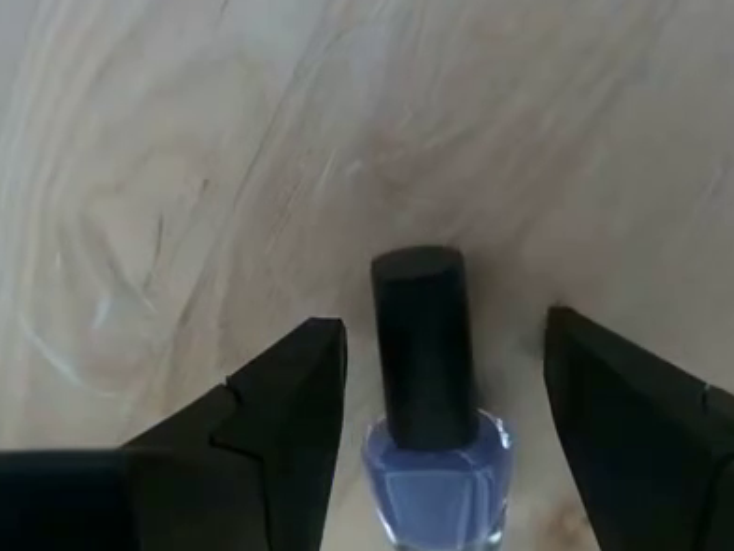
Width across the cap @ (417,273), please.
1.5 cm

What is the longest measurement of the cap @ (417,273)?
3.6 cm

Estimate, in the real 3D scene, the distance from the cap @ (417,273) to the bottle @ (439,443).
3.2 cm

